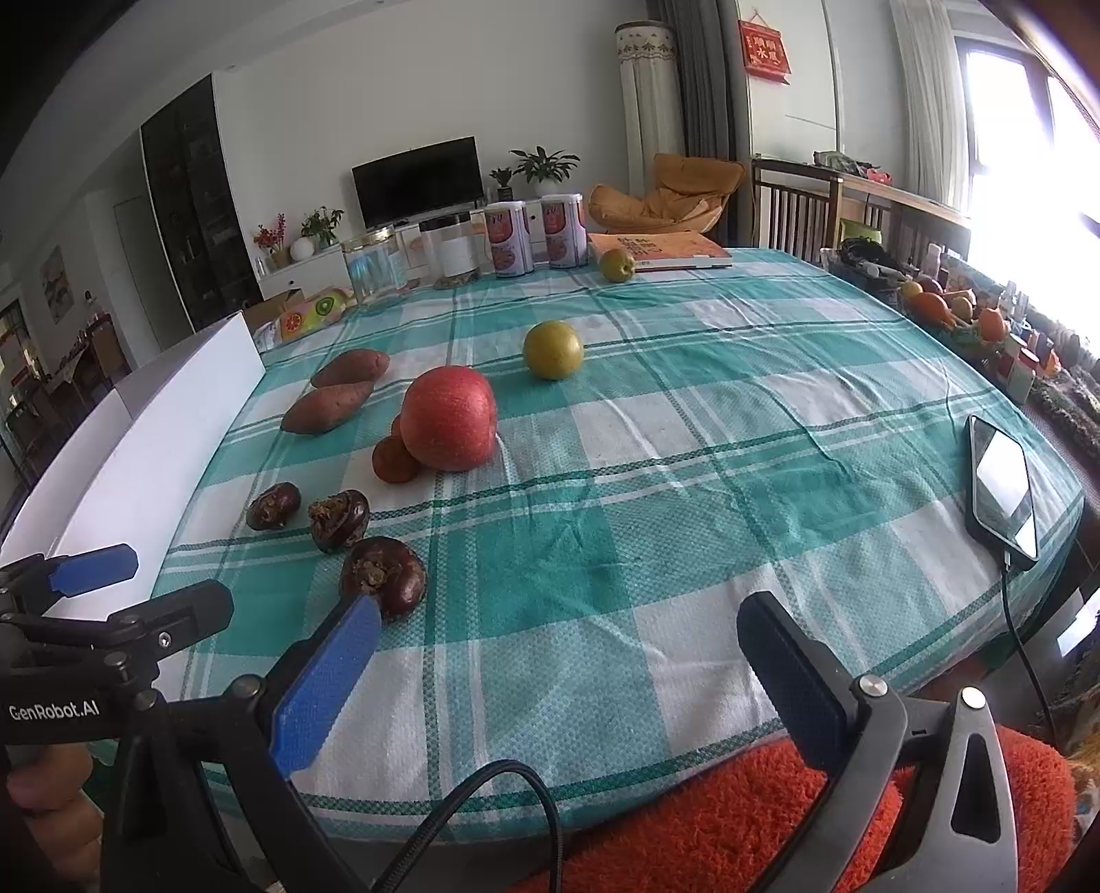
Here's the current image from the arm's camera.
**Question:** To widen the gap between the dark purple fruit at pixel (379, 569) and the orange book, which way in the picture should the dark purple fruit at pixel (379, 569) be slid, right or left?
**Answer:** Left

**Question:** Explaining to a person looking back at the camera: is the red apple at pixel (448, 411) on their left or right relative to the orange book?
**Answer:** Right

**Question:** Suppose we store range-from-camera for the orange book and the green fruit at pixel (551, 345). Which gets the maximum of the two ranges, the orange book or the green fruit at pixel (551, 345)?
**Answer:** The orange book

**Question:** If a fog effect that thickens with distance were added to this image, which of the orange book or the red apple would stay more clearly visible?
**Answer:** The red apple

